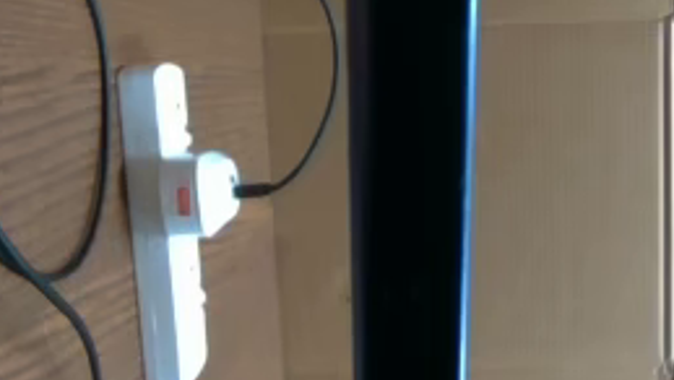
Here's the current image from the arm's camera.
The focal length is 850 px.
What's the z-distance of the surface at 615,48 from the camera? 34.4 inches.
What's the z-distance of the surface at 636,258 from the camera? 35.7 inches.
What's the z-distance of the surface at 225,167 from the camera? 21.4 inches.
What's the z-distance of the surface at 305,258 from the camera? 37.5 inches.
